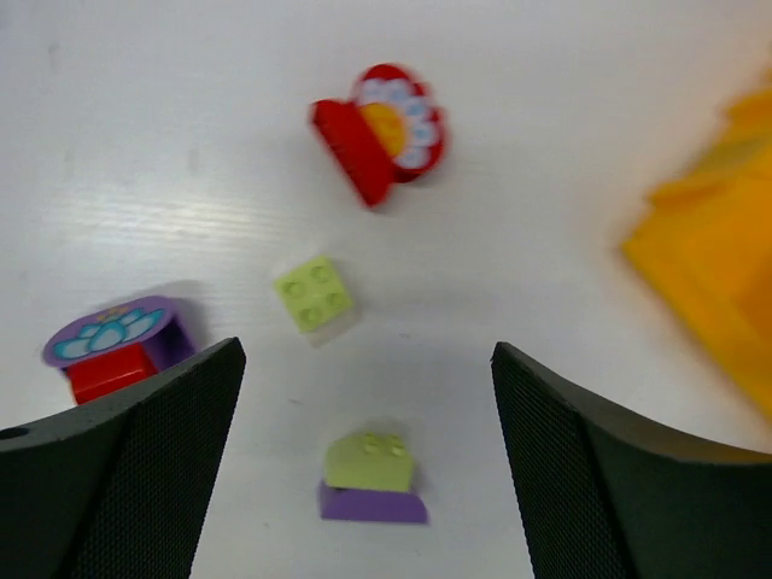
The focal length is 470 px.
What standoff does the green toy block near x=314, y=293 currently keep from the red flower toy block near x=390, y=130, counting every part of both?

3.8 cm

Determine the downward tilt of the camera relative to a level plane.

78 deg

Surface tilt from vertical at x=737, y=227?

89 deg

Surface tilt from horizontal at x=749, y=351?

54 deg

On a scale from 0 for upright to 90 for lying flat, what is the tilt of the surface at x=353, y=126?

90 deg

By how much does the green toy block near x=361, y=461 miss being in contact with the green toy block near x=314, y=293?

7.2 cm

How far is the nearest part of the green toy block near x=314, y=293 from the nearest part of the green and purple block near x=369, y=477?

7.2 cm

